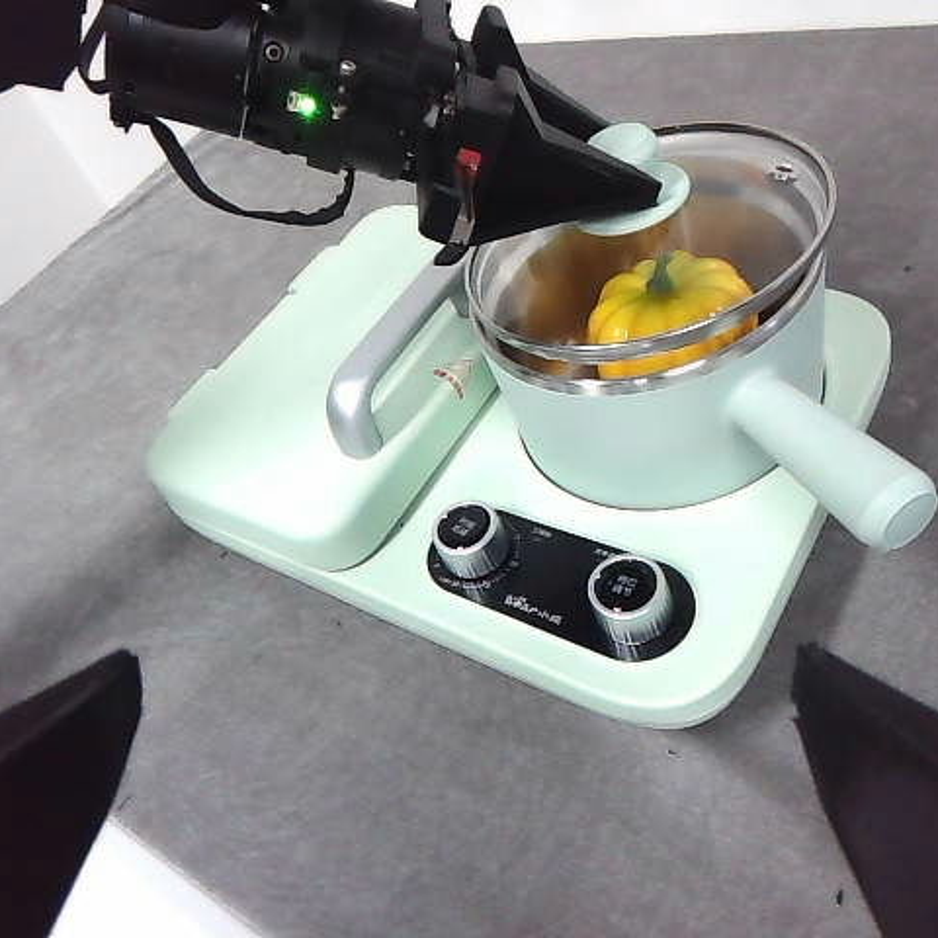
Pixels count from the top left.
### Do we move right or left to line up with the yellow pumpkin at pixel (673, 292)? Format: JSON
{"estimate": "right"}

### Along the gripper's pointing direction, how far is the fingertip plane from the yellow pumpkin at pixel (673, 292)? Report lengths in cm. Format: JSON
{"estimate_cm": 30.9}

